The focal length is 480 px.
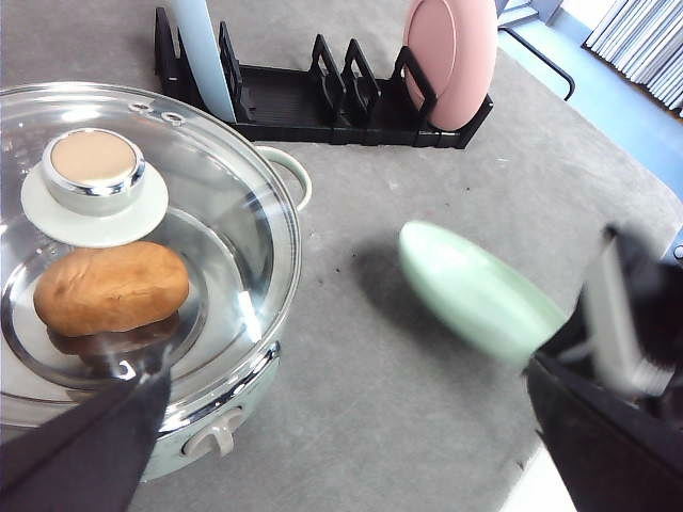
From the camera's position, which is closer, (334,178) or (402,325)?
(402,325)

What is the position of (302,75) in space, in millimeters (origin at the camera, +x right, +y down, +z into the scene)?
(-70, -241, 651)

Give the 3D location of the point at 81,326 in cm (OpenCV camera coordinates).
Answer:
(-17.9, 4.7, 32.0)

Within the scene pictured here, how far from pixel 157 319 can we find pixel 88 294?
0.168 ft

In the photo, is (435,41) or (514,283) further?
(435,41)

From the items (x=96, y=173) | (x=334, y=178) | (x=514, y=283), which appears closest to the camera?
(x=96, y=173)

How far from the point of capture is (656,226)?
2.501ft

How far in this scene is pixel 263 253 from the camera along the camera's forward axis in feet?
1.197

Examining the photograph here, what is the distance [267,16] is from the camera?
2.427ft

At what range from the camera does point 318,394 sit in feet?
1.388

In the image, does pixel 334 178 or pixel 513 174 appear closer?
pixel 334 178

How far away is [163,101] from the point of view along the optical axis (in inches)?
13.81

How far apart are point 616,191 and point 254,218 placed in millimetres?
651

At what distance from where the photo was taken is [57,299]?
30.7cm

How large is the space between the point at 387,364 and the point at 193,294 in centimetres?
19.0

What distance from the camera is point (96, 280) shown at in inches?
12.23

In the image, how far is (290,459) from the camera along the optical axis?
1.264 feet

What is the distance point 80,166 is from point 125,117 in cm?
11.2

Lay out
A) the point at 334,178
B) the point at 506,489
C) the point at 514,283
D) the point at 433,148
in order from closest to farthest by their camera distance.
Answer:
1. the point at 506,489
2. the point at 514,283
3. the point at 334,178
4. the point at 433,148

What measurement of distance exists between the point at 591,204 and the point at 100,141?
690 millimetres

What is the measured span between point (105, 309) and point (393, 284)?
288 millimetres

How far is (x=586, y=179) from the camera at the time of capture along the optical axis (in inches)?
30.49

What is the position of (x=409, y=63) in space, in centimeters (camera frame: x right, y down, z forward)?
(7.3, -26.1, 66.1)
